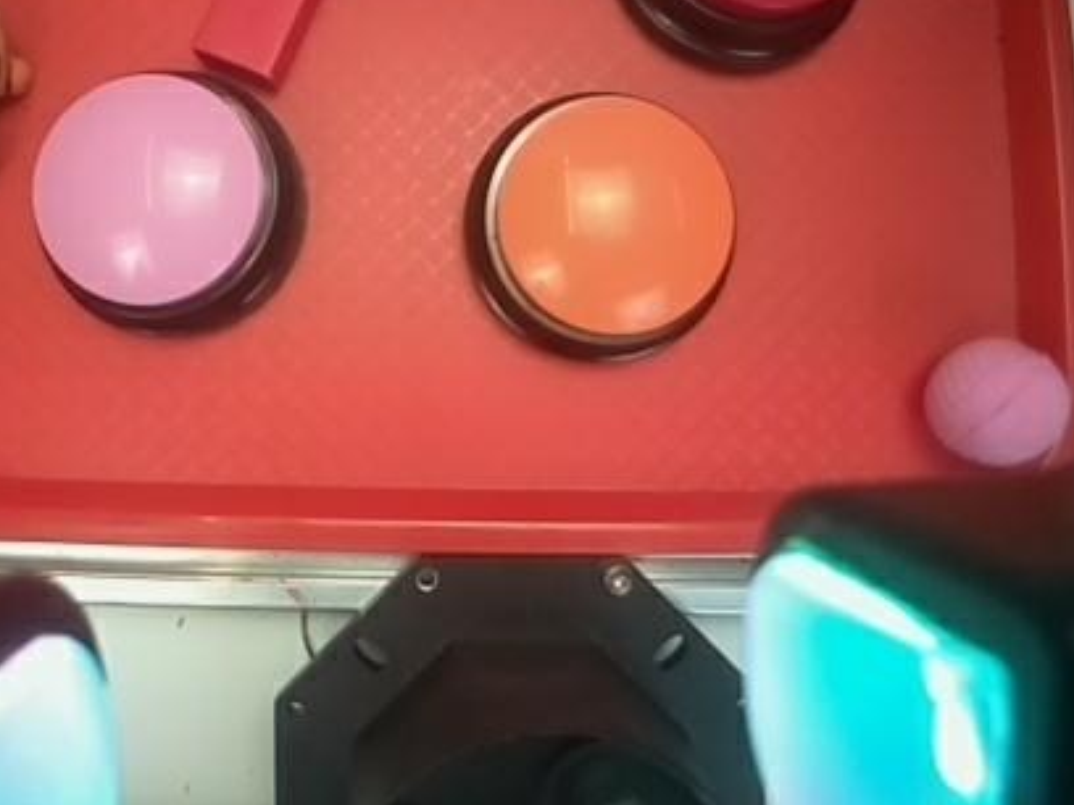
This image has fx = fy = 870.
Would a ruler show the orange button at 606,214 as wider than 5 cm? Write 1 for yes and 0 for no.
1
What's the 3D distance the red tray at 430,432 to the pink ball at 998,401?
Going straight from the red tray to the pink ball covers 17.8 cm.
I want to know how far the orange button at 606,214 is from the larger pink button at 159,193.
From the orange button at 606,214 to the larger pink button at 159,193 it is 13.1 cm.
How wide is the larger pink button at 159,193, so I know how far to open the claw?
A gripper closing on the larger pink button at 159,193 needs an opening of about 7.0 cm.
